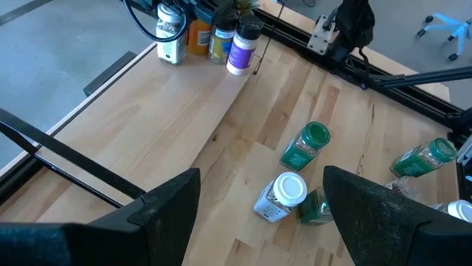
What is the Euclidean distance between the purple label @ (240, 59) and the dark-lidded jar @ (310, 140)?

Straight line: 20.7 cm.

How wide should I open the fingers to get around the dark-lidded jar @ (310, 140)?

4.5 cm

